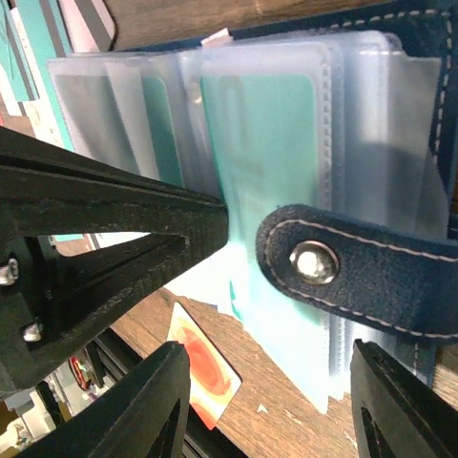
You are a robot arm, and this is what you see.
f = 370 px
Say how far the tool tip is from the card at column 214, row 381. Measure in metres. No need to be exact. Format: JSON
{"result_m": 0.12}
